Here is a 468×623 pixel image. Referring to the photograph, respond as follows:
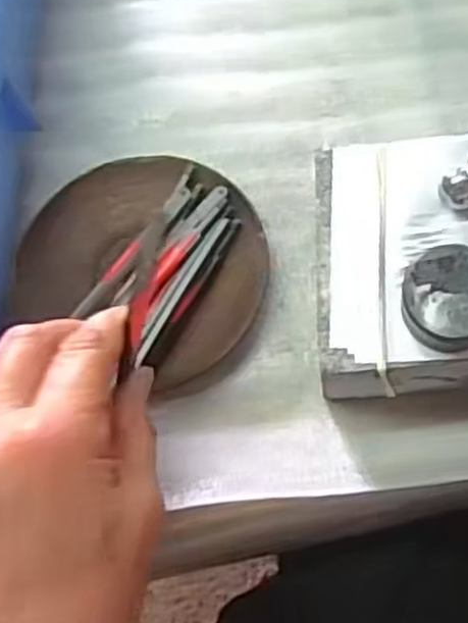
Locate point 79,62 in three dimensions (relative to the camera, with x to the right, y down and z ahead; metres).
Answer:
(-0.082, -0.135, 0.443)

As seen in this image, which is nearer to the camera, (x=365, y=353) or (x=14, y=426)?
(x=14, y=426)

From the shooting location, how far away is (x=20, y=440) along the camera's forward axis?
26.3 centimetres

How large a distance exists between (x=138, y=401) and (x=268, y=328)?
0.316ft

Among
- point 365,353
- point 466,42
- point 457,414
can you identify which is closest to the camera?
point 365,353

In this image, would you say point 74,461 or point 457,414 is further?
point 457,414

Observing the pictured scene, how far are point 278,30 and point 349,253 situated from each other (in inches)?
6.69

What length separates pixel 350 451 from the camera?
0.356m

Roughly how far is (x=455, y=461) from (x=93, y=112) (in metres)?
0.252

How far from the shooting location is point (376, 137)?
0.408 meters

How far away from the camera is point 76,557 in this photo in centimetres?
26.3

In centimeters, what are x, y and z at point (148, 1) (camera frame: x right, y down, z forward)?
(-4.8, -17.4, 45.1)

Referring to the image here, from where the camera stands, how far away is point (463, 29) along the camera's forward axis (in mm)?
418

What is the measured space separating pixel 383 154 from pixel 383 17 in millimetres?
131

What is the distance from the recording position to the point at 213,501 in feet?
1.137

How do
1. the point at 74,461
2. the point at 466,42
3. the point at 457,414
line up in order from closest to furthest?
the point at 74,461, the point at 457,414, the point at 466,42

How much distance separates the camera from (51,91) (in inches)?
17.26

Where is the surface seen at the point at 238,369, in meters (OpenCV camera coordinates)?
(0.003, 0.026, 0.382)

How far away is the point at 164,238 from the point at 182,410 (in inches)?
3.19

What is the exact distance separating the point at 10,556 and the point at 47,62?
0.278 m

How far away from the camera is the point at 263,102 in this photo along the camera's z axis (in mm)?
421

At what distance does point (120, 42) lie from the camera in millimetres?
443

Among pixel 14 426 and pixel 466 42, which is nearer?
pixel 14 426
